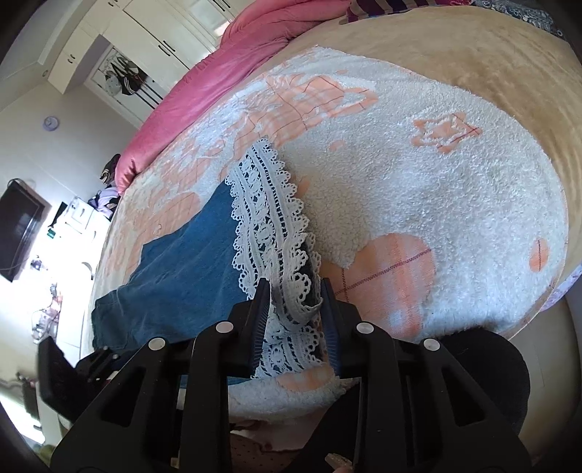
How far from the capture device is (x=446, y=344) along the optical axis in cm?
9.0

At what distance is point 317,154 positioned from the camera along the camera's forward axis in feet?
0.71

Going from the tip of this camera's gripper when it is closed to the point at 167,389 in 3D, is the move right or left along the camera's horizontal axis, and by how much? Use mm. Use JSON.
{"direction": "left", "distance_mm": 41}

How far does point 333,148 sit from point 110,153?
316.2 centimetres

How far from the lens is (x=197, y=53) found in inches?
70.91

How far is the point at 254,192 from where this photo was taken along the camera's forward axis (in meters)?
0.20

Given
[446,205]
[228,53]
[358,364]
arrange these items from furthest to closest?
[228,53], [446,205], [358,364]

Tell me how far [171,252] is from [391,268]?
0.853ft

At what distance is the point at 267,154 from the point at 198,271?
0.457 feet

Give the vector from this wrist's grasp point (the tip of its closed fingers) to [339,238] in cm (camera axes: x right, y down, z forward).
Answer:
(3.3, -3.2, 2.5)

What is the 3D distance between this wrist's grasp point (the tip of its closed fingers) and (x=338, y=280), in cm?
3.2

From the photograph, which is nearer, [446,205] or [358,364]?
[358,364]

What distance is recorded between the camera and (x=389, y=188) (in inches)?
5.90

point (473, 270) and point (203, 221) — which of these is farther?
point (203, 221)

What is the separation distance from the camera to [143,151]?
815 mm

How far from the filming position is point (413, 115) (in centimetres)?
17.1

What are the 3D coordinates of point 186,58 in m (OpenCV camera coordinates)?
(-1.226, -2.022, 1.808)

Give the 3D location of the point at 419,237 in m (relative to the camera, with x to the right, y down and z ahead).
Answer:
(0.080, 0.004, 0.123)

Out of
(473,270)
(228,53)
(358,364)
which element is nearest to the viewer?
(358,364)

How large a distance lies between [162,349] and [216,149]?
1.353ft

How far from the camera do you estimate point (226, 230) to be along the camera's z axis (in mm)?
212

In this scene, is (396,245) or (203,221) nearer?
(396,245)

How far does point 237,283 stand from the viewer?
17.6 centimetres

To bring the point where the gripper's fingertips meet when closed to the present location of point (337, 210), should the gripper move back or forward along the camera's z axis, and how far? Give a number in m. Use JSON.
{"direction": "forward", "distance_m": 0.037}

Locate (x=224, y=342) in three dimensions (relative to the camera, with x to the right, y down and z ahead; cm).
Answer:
(-2.3, 3.9, 7.0)

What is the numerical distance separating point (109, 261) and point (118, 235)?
103mm

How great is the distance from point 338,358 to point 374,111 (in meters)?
0.23
